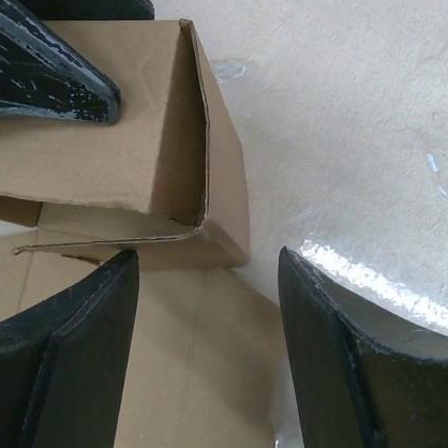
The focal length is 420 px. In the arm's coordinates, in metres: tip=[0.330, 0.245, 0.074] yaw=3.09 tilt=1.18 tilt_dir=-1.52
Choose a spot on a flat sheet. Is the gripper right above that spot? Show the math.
Flat sheet: at (192, 374)
Spot straight below the gripper: (209, 261)
Gap right in the image ≈ -0.023 m
Gap up in the image ≈ -0.043 m
Image right, in the arm's axes = (cos(yaw), sin(yaw)) = (cos(3.09), sin(3.09)) = (-0.999, 0.052)
Image up, in the arm's axes = (-sin(yaw), cos(yaw)) = (-0.052, -0.999)
Move = gap right · image right + gap up · image up = -0.023 · (-0.999, 0.052) + (-0.043) · (-0.052, -0.999) = (0.025, 0.042) m
Target = tip + move = (0.330, 0.245) + (0.025, 0.042) = (0.355, 0.287) m
Distance to move = √(0.025² + 0.042²) = 0.049 m
Lined up (within 0.02 m)? 0.049 ≥ 0.02, so no
